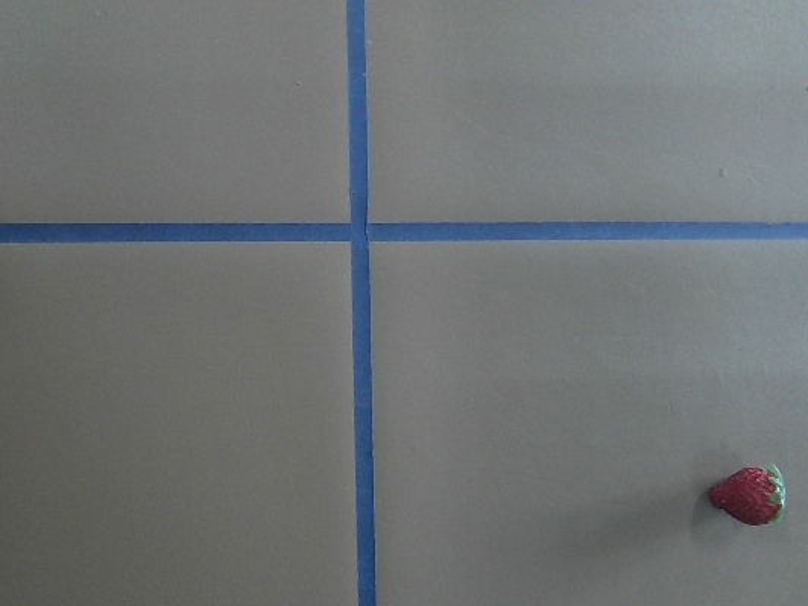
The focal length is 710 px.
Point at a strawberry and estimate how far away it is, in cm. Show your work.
Location: (749, 495)
Edge pixels: (744, 468), (751, 524)
Apparent size = √((751 − 744)² + (524 − 468)²) = 56 px
True size ≈ 3.0 cm
Distance = focal length × true size / apparent size = 710 × 3.0 / 56 = 38.0 cm
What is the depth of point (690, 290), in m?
0.400
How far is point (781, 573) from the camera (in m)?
0.407
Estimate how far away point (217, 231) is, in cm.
37.5
